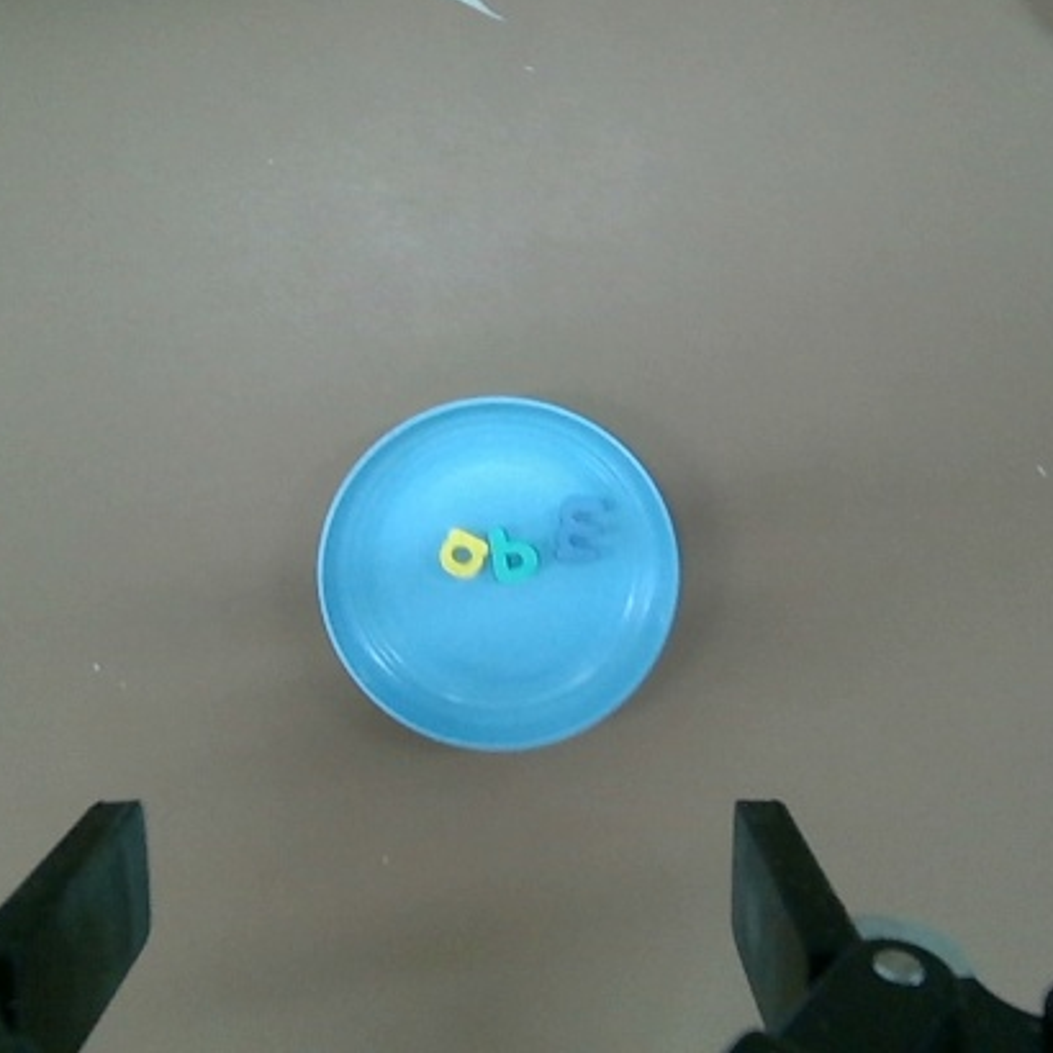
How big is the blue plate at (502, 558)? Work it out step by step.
True size ≈ 19.7 cm
Opposite edges: (319, 574), (679, 574)
Apparent size = 679 - 319 = 360 px
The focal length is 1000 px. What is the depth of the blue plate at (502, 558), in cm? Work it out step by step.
Distance from the camera = focal length · true size / apparent size = 1000 · 19.7 / 360 = 54.7 cm
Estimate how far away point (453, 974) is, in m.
0.593
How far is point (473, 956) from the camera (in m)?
0.592
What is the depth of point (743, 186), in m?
0.554
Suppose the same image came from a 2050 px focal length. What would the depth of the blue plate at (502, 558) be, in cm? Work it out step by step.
Distance from the camera = focal length · true size / apparent size = 2050 · 19.7 / 360 = 112.2 cm
